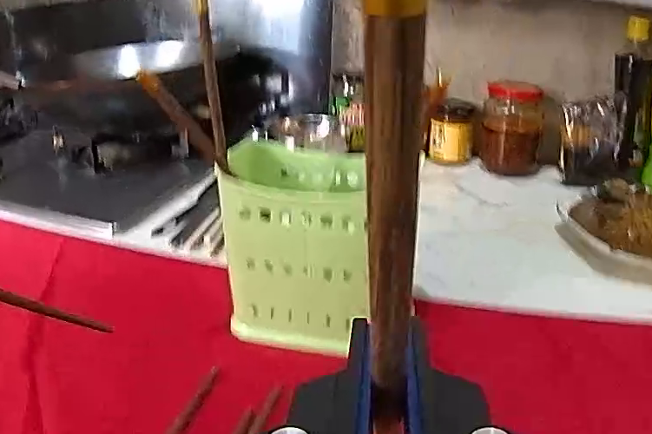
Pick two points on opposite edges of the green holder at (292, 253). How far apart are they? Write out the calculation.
Physical span ≈ 15.9 cm
Opposite edges: (290, 147), (295, 349)
Span in pixels = √((295 - 290)² + (349 - 147)²) = 202 px
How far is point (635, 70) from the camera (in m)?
0.709
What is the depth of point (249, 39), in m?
0.863
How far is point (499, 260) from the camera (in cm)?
54.0
